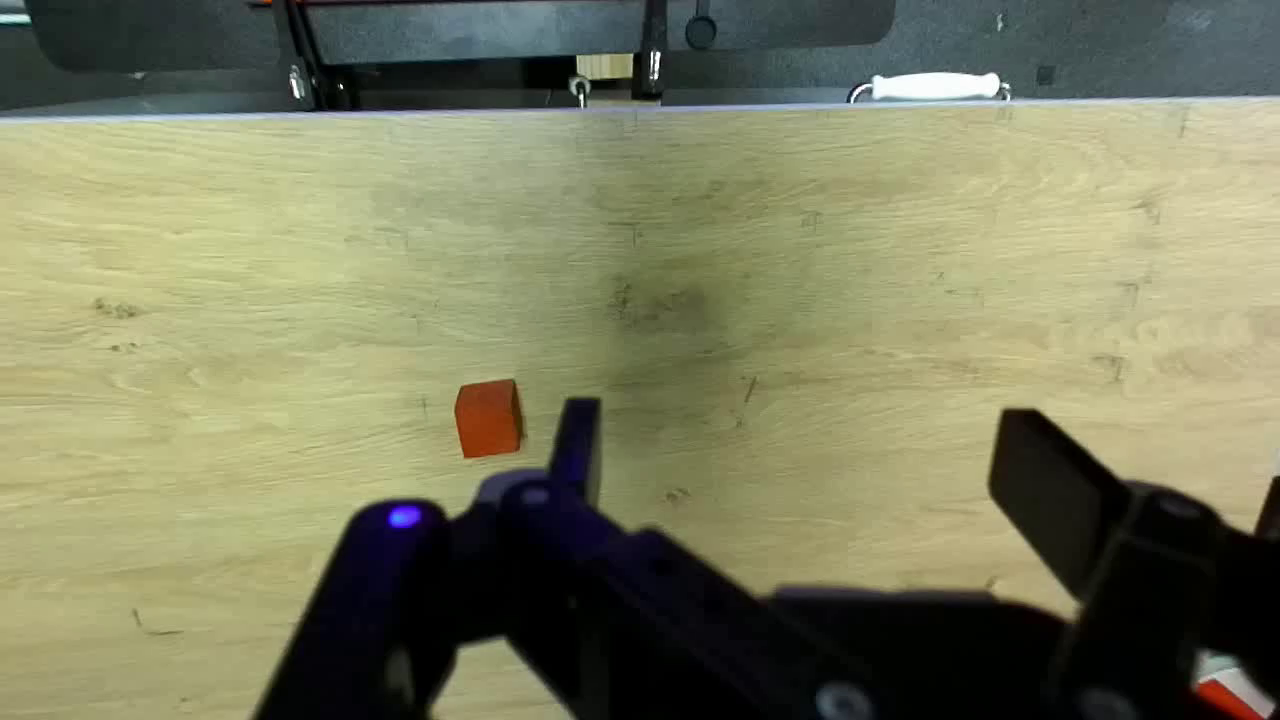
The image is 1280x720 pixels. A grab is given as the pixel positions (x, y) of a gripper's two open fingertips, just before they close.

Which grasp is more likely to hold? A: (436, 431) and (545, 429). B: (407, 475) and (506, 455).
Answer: A

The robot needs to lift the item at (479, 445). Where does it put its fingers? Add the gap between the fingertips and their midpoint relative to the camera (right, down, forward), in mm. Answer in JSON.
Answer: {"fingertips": [[445, 425], [535, 414]], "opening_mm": 64, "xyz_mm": [-112, 42, 527]}

